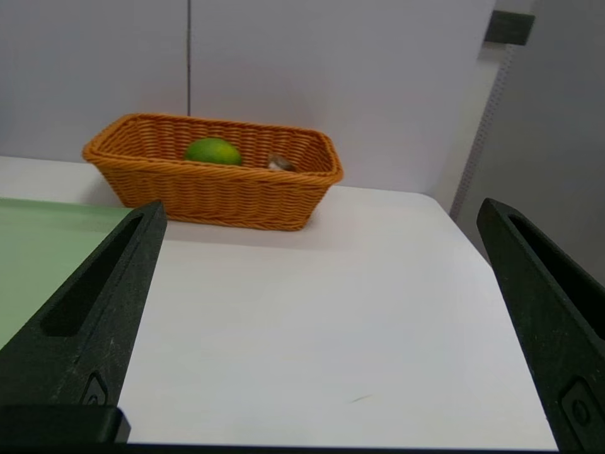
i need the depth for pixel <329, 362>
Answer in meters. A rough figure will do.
~0.33 m
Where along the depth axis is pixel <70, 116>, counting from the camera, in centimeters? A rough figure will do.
~58 cm
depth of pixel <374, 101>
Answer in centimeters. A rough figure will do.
~61 cm
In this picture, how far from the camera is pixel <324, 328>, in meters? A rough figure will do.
~0.36 m
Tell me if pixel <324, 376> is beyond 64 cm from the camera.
No
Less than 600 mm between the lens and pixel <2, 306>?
Yes
